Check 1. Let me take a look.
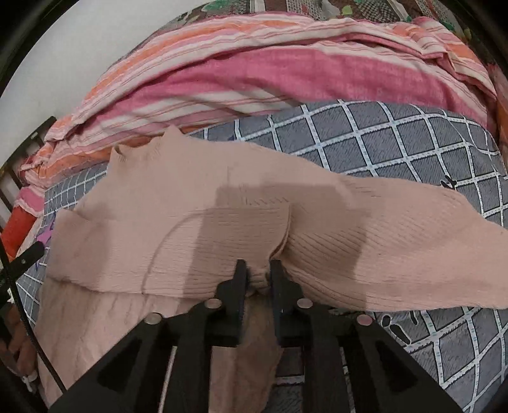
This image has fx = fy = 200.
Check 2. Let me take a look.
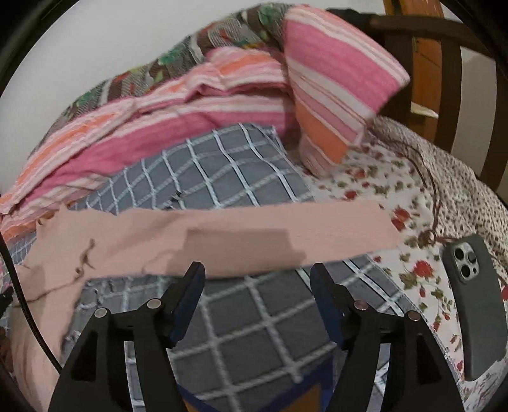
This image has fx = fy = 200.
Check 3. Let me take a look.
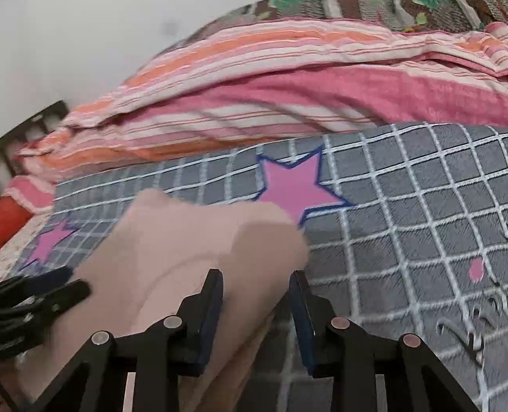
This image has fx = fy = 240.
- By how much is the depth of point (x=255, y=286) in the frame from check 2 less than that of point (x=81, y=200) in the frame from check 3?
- 0.268m
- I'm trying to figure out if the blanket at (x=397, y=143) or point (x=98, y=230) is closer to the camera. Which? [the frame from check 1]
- the blanket at (x=397, y=143)
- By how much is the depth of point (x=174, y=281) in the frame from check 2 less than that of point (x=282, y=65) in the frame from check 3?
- 0.101m
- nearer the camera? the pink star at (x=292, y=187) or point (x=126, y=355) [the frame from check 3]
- point (x=126, y=355)
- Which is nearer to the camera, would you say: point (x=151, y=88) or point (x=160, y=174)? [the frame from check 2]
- point (x=160, y=174)
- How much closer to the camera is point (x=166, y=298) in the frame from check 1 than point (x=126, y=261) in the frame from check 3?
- 0.069m
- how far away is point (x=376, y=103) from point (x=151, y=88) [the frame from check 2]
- around 0.453m
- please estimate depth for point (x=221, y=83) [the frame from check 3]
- around 0.312m
